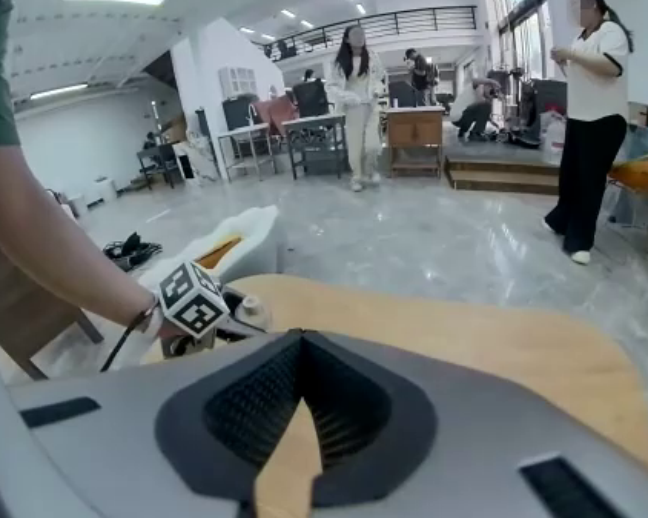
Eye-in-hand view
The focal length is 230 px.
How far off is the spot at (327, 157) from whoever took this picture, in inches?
roughly 124 in
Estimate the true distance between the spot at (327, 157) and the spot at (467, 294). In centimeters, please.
roughly 271 cm
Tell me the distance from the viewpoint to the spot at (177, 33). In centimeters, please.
roughly 239 cm
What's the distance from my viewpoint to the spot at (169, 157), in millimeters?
roughly 3975 mm
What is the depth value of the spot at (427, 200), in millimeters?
roughly 2027 mm
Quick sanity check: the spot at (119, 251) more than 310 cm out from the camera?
nope
